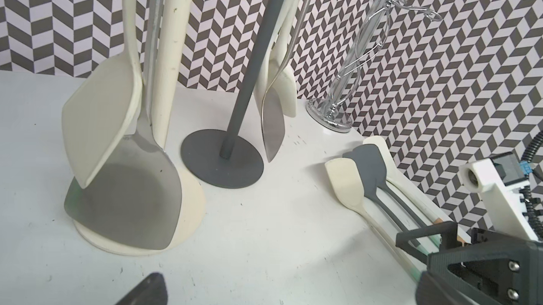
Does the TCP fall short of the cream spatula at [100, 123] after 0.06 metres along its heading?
yes

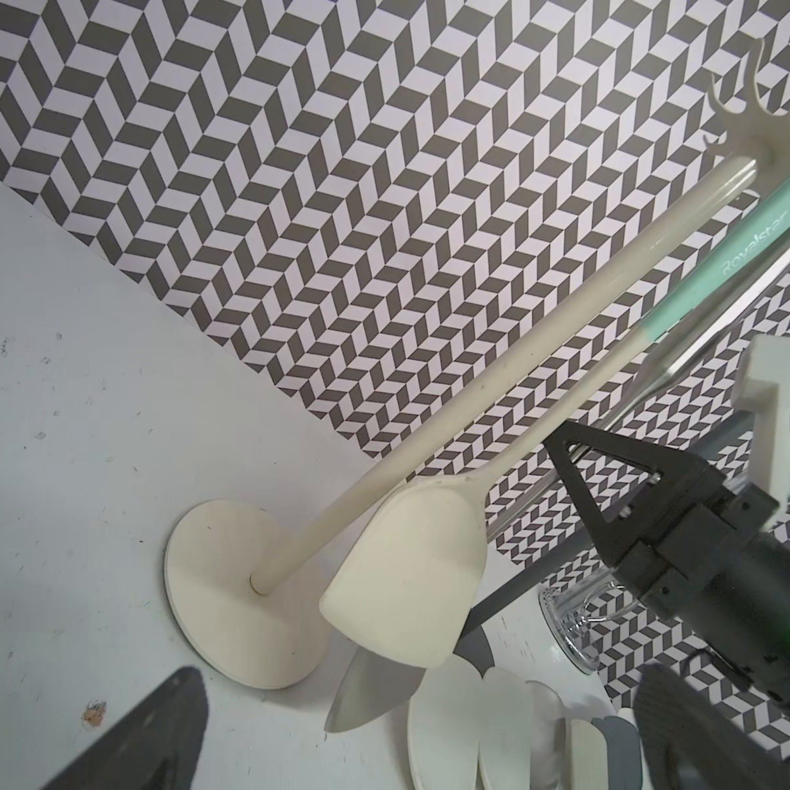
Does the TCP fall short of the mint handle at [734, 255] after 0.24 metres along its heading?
no

